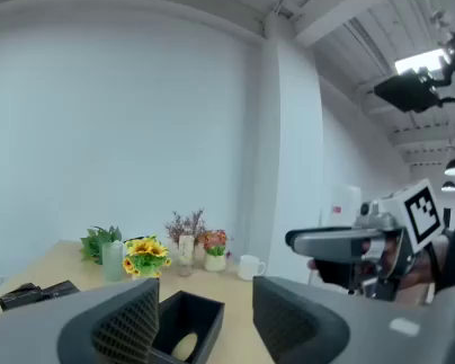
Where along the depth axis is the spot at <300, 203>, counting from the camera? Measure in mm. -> about 1270 millimeters
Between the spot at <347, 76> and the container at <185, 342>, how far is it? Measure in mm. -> about 3267 millimeters
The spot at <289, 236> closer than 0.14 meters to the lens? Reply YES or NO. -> NO
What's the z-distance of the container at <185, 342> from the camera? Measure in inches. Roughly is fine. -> about 12 inches
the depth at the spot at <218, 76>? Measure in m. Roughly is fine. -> about 1.29 meters
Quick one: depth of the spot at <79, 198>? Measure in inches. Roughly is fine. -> about 32 inches
